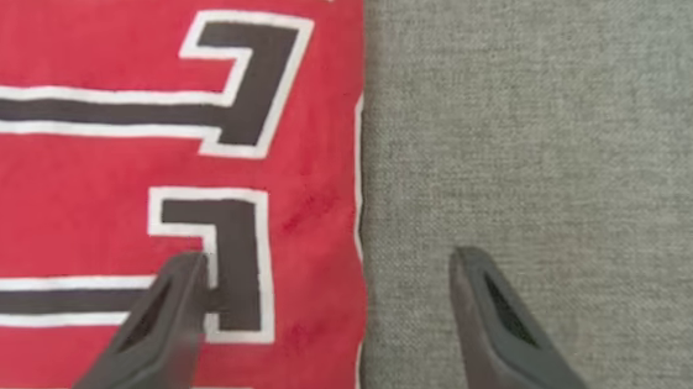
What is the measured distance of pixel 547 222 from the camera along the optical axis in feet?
0.417

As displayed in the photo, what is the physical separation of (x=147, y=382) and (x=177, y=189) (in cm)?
3.6

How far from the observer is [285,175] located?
0.107m

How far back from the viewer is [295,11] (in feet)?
0.368

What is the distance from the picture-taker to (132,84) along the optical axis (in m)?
0.108

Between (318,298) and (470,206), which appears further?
(470,206)

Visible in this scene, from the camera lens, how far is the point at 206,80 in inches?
4.24

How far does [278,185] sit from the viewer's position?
10.7 centimetres

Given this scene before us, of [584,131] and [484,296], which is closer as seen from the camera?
[484,296]

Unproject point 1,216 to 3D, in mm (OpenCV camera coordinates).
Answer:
(-63, 4, 110)

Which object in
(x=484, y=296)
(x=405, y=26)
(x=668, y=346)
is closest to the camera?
(x=484, y=296)

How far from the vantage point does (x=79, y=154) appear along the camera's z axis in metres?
0.108

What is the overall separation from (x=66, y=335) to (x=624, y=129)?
0.118 m

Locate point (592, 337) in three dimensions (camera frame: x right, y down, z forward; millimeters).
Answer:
(50, 29, 119)

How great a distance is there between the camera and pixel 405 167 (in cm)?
13.6

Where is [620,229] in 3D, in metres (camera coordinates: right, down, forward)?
(0.056, 0.007, 0.124)

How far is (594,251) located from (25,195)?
0.111 meters

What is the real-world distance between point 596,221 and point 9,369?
0.382ft

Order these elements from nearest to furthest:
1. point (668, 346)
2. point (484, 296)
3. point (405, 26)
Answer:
point (484, 296) → point (668, 346) → point (405, 26)

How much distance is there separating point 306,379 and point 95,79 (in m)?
0.065

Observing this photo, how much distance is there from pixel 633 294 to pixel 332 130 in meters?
0.068

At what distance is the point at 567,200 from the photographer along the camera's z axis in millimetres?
128
